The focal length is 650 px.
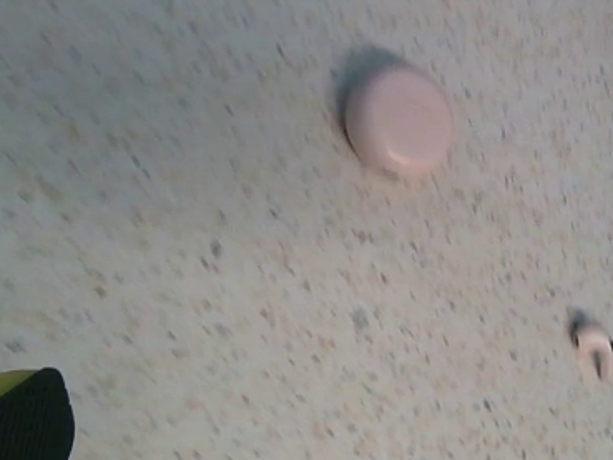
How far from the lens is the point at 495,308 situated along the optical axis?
29.1 centimetres

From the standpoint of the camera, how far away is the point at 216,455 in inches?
8.94

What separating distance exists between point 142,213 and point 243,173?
0.133 ft

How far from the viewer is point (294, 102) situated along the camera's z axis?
262mm

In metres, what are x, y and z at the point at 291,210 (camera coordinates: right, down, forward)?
(-0.005, -0.008, 0.254)

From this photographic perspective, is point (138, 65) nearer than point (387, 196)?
Yes

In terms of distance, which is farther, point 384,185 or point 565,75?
point 565,75

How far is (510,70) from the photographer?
1.058ft

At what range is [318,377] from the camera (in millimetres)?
248

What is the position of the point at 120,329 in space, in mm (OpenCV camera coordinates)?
(-60, 32, 220)

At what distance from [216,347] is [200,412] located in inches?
0.85

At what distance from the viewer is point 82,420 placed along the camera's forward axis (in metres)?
0.211

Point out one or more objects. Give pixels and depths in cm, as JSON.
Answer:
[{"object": "pink earbuds", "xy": [593, 347], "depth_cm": 30.3}, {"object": "pink case", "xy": [397, 120], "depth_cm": 25.9}]

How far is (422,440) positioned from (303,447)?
0.174ft

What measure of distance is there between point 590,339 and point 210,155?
7.76 inches

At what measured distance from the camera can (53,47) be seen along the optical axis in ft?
0.733

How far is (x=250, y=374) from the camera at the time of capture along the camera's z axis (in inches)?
9.32

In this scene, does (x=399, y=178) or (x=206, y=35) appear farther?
(x=399, y=178)
